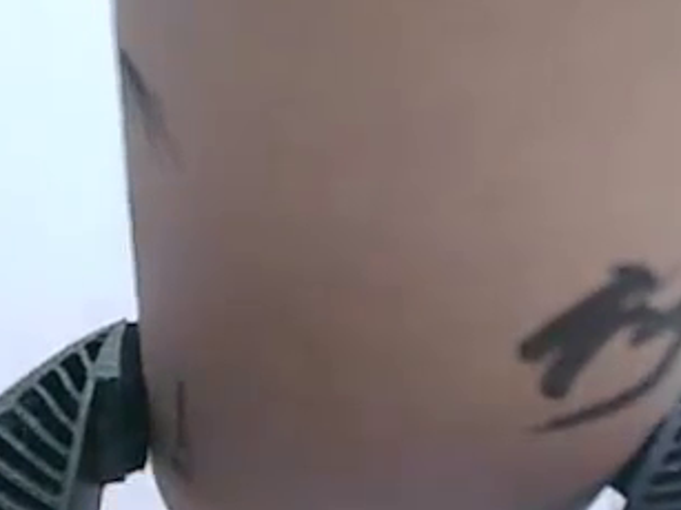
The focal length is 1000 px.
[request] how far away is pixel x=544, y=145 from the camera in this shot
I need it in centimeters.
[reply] ~6.1 centimeters
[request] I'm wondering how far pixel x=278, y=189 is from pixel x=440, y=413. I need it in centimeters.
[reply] ~2.6 centimeters
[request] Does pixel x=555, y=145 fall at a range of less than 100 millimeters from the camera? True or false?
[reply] true
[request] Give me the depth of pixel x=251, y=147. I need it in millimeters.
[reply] ~70 millimeters
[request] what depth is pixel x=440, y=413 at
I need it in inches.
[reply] ~3.4 inches
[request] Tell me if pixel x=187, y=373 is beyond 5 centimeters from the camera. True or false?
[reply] true
